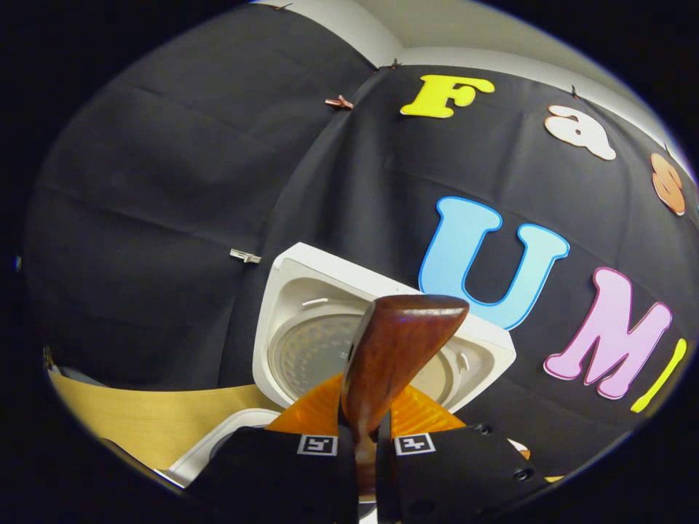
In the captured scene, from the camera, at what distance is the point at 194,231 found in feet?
2.346

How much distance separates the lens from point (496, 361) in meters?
0.157

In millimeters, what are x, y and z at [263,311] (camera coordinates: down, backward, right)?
(49, -192, -76)

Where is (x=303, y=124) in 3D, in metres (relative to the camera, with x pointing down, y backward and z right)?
(-0.577, -0.715, -0.179)

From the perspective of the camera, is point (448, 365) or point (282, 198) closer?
point (448, 365)

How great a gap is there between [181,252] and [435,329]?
90.1 cm

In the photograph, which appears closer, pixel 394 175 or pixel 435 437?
pixel 435 437

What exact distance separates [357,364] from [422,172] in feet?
2.050

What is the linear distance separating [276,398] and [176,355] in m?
0.770

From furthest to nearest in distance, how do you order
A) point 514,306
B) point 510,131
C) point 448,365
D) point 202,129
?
point 202,129 → point 510,131 → point 514,306 → point 448,365

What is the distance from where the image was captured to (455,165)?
0.543 m

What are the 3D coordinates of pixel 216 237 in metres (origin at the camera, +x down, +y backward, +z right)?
(-0.105, -0.769, -0.497)

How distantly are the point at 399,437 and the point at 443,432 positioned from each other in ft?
0.057

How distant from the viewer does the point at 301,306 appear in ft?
0.632

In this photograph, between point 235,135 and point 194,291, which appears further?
point 194,291

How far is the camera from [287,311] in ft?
0.638

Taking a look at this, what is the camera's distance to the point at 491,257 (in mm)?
475

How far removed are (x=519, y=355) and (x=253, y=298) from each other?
2.638 feet

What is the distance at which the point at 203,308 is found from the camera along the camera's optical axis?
776 millimetres

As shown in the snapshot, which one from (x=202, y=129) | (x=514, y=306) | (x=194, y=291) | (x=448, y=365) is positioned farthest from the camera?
(x=194, y=291)

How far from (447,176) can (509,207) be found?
19.1cm

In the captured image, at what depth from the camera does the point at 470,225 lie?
20.08 inches

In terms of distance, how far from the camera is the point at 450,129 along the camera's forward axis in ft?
1.791
